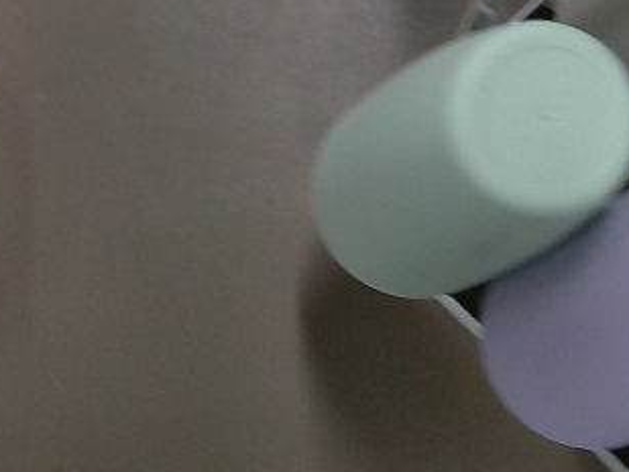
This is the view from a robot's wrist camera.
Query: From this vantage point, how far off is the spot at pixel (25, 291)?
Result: approximately 38.4 cm
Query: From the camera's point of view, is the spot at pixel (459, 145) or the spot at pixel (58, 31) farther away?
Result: the spot at pixel (58, 31)
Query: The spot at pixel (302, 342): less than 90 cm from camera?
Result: yes
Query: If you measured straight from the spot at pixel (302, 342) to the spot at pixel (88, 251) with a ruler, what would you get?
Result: approximately 9.5 cm
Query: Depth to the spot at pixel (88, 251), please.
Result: approximately 38.8 cm
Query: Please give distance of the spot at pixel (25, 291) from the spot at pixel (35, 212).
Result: approximately 3.3 cm
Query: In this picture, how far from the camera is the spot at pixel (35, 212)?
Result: approximately 39.0 cm
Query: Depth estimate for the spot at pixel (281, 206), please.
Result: approximately 39.3 cm
